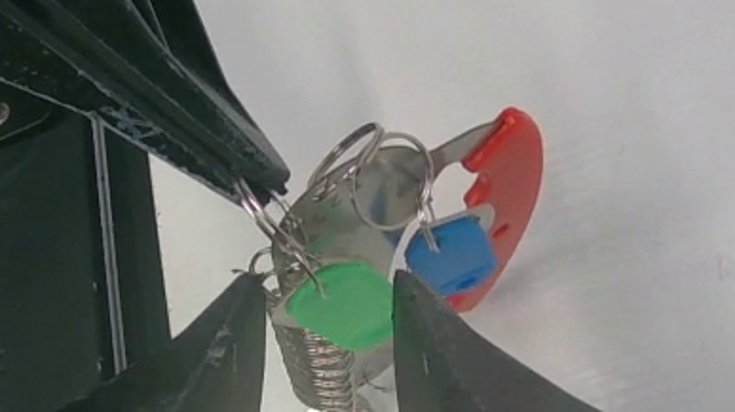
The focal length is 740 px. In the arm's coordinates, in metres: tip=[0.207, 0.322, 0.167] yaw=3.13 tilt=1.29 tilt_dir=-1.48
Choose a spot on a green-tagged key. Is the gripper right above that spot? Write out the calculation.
Green-tagged key: at (352, 314)
Spot straight below the gripper: (367, 321)
Error right in the image ≈ -0.003 m
Error up in the image ≈ 0.002 m
Image right, in the arm's axes = (cos(yaw), sin(yaw)) = (cos(3.13), sin(3.13)) = (-1.000, 0.012)
Image up, in the arm's axes = (-sin(yaw), cos(yaw)) = (-0.012, -1.000)
Move = error right × image right + error up × image up = -0.003 × (-1.000, 0.012) + 0.002 × (-0.012, -1.000) = (0.003, -0.002) m
New position = tip + move = (0.207, 0.322) + (0.003, -0.002) = (0.210, 0.320) m
Length of the move = √(0.003² + (-0.002)²) = 0.004 m
Lined up (within 0.02 m)? 0.004 < 0.02, so yes
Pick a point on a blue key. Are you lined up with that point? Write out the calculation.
Blue key: at (466, 261)
Spot straight below the gripper: (367, 321)
Error right in the image ≈ 0.021 m
Error up in the image ≈ 0.017 m
Image right, in the arm's axes = (cos(yaw), sin(yaw)) = (cos(3.13), sin(3.13)) = (-1.000, 0.012)
Image up, in the arm's axes = (-sin(yaw), cos(yaw)) = (-0.012, -1.000)
Move = error right × image right + error up × image up = 0.021 × (-1.000, 0.012) + 0.017 × (-0.012, -1.000) = (-0.021, -0.017) m
New position = tip + move = (0.207, 0.322) + (-0.021, -0.017) = (0.186, 0.305) m
Length of the move = √((-0.021)² + (-0.017)²) = 0.027 m
Lined up (within 0.02 m)? 0.027 ≥ 0.02, so no
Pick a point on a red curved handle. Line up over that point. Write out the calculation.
Red curved handle: at (508, 162)
Spot straight below the gripper: (367, 321)
Error right in the image ≈ 0.034 m
Error up in the image ≈ 0.042 m
Image right, in the arm's axes = (cos(yaw), sin(yaw)) = (cos(3.13), sin(3.13)) = (-1.000, 0.012)
Image up, in the arm's axes = (-sin(yaw), cos(yaw)) = (-0.012, -1.000)
Move = error right × image right + error up × image up = 0.034 × (-1.000, 0.012) + 0.042 × (-0.012, -1.000) = (-0.035, -0.042) m
New position = tip + move = (0.207, 0.322) + (-0.035, -0.042) = (0.172, 0.280) m
Length of the move = √((-0.035)² + (-0.042)²) = 0.055 m
Lined up before the move (within 0.02 m)? 0.055 ≥ 0.02, so no
